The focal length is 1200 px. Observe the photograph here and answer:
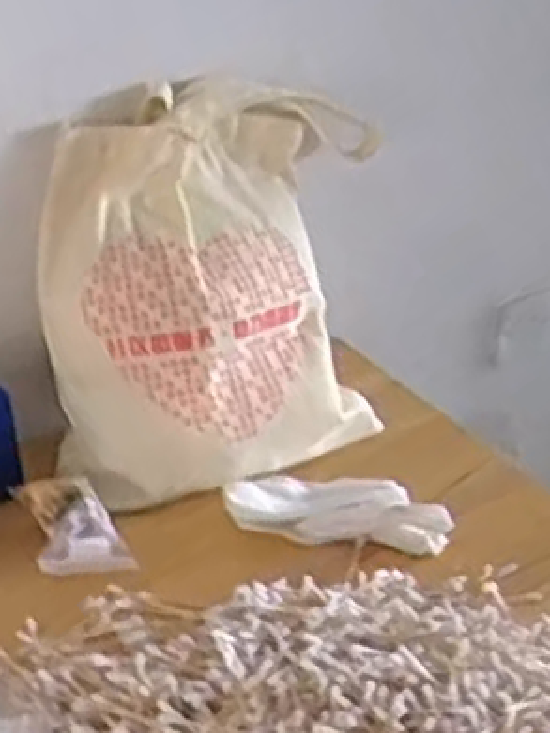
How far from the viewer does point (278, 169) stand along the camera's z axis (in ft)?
3.361

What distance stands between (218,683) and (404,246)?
127.2cm

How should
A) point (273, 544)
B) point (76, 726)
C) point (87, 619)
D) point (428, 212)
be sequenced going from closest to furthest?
1. point (76, 726)
2. point (87, 619)
3. point (273, 544)
4. point (428, 212)

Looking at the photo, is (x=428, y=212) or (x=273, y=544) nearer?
(x=273, y=544)

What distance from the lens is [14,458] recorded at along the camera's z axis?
37.26 inches

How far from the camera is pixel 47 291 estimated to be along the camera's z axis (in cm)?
95.8

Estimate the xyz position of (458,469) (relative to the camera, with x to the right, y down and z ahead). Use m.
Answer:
(0.159, 0.089, 1.029)

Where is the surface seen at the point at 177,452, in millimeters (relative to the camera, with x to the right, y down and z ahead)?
(-77, 69, 947)

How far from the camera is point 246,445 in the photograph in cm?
96.2

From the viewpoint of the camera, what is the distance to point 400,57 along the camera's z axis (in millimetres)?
1692

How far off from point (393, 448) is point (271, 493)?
151 mm

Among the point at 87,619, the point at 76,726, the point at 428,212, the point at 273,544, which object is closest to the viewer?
the point at 76,726

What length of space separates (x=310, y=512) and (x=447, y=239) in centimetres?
100.9

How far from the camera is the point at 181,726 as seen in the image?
0.732m

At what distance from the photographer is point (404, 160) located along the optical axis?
1834 millimetres

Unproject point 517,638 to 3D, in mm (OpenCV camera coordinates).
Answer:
(167, 187, 806)

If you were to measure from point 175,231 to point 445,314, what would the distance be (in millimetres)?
1107

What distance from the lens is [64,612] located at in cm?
86.1

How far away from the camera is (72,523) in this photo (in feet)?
2.951

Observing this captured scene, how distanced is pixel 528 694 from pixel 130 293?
41.6 centimetres

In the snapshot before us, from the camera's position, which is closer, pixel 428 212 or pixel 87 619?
pixel 87 619

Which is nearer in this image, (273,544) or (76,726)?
(76,726)

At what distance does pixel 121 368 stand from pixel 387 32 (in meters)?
0.908
